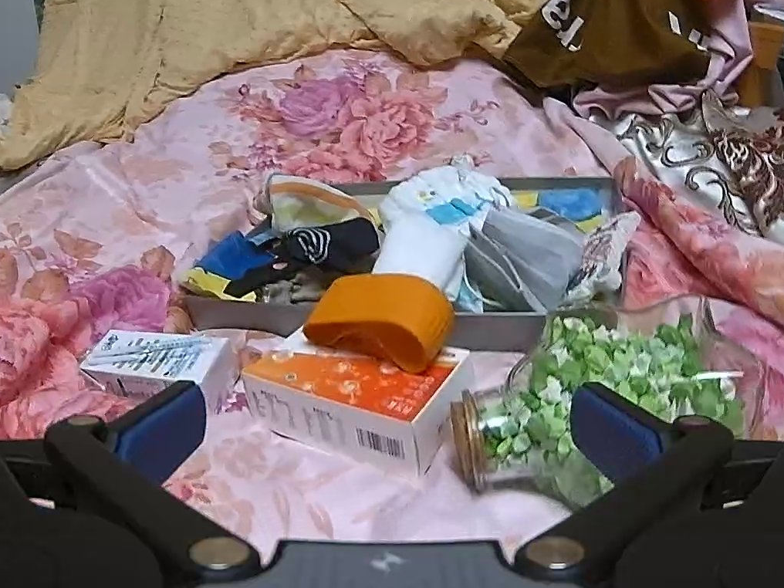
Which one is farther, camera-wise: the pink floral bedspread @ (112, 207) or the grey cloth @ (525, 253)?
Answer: pink floral bedspread
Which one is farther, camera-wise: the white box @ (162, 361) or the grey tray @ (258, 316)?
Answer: grey tray
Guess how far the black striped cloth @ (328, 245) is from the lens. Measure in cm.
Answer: 43.2
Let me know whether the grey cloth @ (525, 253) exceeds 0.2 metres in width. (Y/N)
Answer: N
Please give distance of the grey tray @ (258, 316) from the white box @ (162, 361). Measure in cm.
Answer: 8.9
